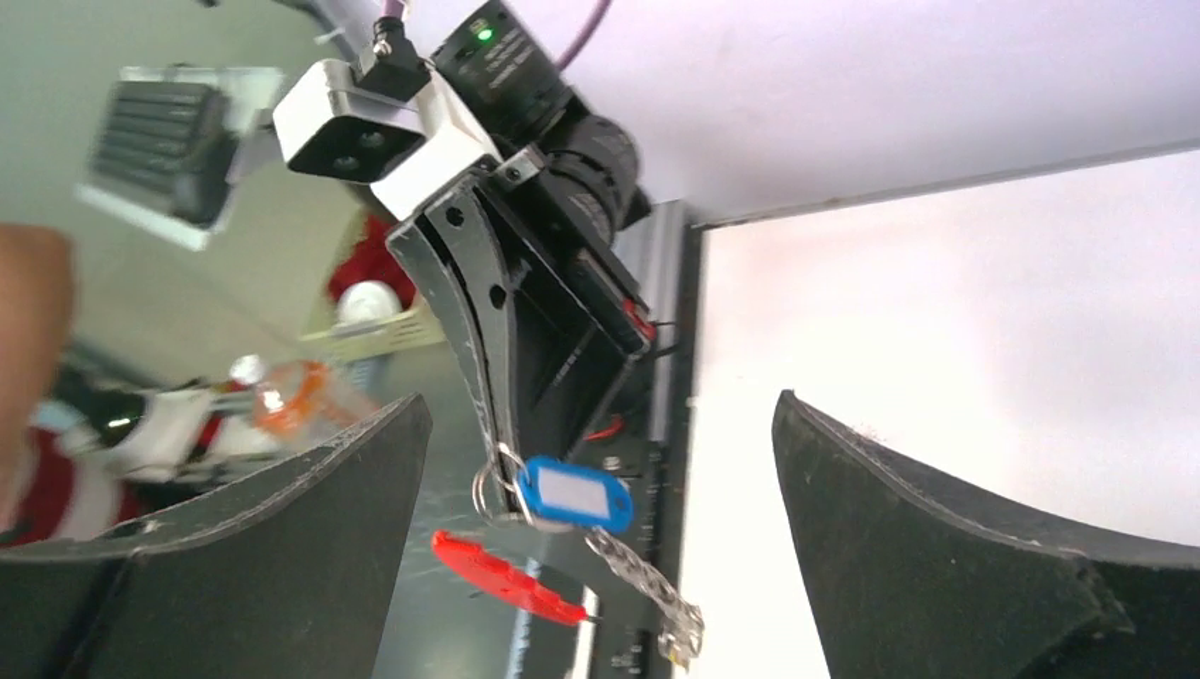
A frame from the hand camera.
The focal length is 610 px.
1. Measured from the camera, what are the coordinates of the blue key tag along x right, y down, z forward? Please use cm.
(-1.0, 5.5, 21.4)
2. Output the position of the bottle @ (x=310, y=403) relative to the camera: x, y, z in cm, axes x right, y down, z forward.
(-34.6, 7.5, 71.4)
